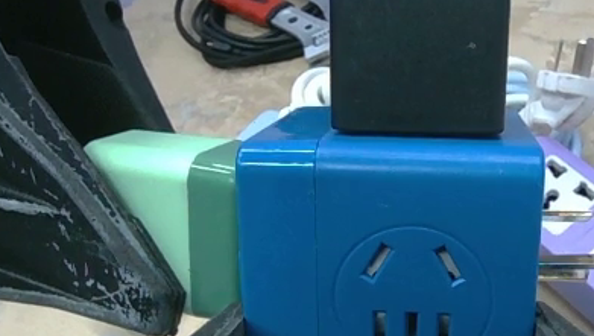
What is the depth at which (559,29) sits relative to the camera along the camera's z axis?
472mm

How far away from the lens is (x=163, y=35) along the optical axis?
675 mm

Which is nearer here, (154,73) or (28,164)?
(28,164)

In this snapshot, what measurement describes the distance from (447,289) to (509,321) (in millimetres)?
13

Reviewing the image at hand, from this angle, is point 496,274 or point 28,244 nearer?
point 496,274

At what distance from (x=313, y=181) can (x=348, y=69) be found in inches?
0.91

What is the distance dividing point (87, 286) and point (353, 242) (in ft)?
0.23

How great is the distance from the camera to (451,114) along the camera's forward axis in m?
0.12

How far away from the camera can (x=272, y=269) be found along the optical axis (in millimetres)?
128

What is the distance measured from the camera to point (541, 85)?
30.8cm

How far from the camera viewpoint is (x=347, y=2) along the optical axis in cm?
12.6

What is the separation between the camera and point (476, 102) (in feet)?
0.41

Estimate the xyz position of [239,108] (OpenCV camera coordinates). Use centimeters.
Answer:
(-4.4, -4.6, 54.2)

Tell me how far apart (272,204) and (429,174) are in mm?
30

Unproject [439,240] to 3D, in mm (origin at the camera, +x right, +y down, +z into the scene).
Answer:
(27, 14, 120)

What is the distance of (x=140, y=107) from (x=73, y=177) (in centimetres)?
4.1

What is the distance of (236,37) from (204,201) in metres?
0.46

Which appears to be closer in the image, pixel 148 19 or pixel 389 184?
pixel 389 184

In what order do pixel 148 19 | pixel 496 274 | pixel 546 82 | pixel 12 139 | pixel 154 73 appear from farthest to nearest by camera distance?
pixel 148 19, pixel 154 73, pixel 546 82, pixel 12 139, pixel 496 274

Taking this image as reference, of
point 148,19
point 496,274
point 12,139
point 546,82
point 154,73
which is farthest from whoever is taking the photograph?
point 148,19

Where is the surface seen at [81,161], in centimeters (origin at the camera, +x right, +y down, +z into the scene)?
(-4.8, -0.1, 15.7)

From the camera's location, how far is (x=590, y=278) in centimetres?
27.2

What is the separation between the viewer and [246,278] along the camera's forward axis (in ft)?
0.42
